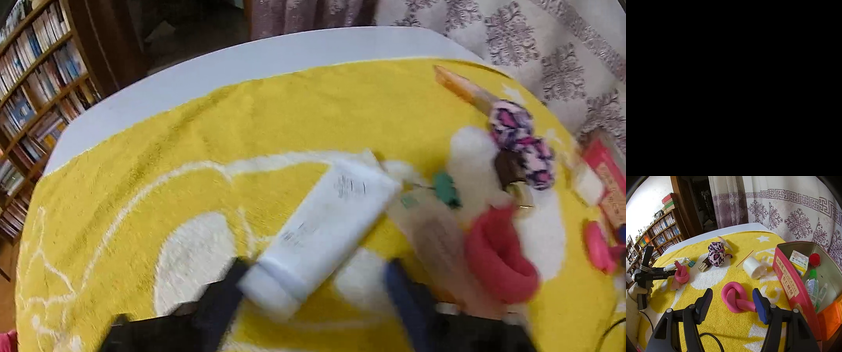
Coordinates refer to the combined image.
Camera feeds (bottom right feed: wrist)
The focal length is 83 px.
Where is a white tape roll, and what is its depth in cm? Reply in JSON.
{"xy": [753, 267], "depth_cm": 16.1}
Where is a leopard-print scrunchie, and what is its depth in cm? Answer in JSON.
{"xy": [716, 254], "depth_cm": 21.2}
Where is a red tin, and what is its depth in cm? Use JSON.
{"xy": [785, 273], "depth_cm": 13.1}
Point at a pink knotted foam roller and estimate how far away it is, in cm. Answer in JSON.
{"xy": [734, 298], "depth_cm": 13.7}
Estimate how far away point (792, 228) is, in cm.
26.2
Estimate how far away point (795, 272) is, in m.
0.10
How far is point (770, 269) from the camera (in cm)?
18.9
